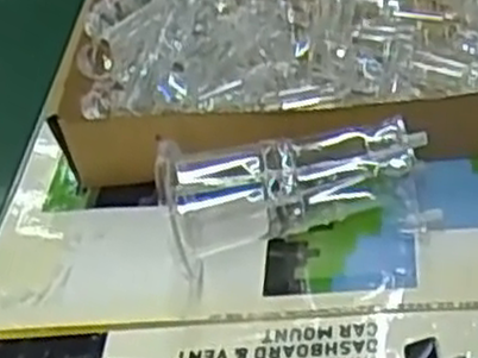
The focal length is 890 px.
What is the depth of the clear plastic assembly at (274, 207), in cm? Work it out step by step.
Edges: (154, 172), (426, 143)
Real size ~ 14.0 cm
Size in pixels = sqrt((426 - 154)**2 + (172 - 143)**2) = 274 px
Depth = focal length * real size / size in pixels = 890 * 14.0 / 274 = 45.5 cm
